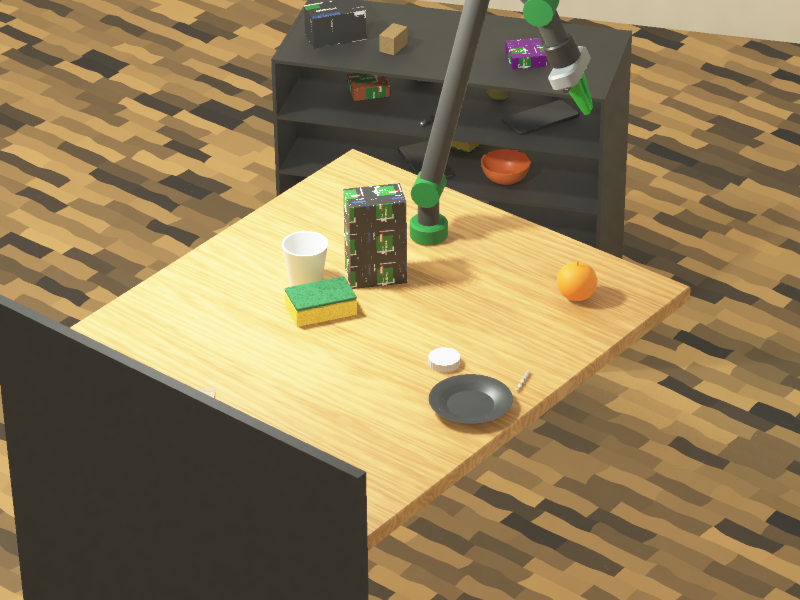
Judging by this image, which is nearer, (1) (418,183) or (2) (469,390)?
(2) (469,390)

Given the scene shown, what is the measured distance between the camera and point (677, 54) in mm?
7513

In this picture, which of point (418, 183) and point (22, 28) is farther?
point (22, 28)

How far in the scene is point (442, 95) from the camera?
491.7 cm

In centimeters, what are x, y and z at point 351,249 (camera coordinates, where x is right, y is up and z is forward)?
(-8.5, 8.8, 491.5)

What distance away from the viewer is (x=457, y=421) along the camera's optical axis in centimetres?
460.5

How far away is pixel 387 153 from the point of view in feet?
20.561

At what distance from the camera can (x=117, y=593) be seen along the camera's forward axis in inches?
190.87

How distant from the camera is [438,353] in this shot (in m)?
4.769

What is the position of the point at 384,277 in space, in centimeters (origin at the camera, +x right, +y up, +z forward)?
(-2.7, 4.0, 496.0)

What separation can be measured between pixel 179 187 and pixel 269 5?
3.211 feet

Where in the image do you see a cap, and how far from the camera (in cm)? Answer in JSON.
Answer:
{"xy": [444, 359], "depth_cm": 475.4}

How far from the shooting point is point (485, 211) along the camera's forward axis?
5.173 m

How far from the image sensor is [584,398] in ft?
20.377

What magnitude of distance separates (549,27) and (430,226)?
47.9 centimetres

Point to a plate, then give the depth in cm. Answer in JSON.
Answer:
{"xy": [470, 398], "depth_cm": 467.7}

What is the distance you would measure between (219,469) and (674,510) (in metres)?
1.638

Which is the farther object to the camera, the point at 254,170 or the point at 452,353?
the point at 254,170

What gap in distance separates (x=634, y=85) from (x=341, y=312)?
2.665 m
